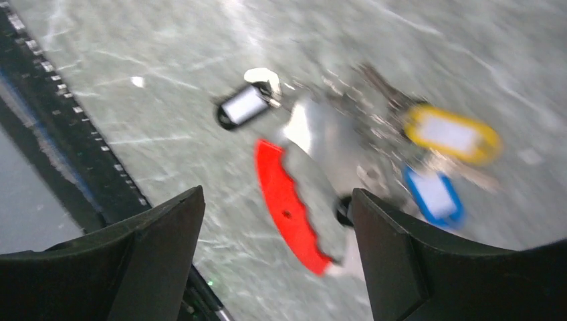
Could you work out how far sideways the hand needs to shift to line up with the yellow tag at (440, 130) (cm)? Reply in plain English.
The TCP must translate sideways to align with the yellow tag at (440, 130), by 9.2 centimeters right.
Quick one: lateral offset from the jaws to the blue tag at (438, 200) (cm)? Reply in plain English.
To be in line with the blue tag at (438, 200), the fingertips should slide 9.7 centimeters right.
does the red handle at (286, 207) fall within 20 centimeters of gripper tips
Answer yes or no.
Yes
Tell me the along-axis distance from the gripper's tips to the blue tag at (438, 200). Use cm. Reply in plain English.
Projected onto the approach axis, the distance from the fingertips to the blue tag at (438, 200) comes to 1.3 centimeters.
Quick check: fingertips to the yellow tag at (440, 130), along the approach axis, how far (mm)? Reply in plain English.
To be level with the yellow tag at (440, 130), the gripper must still advance 36 millimeters.
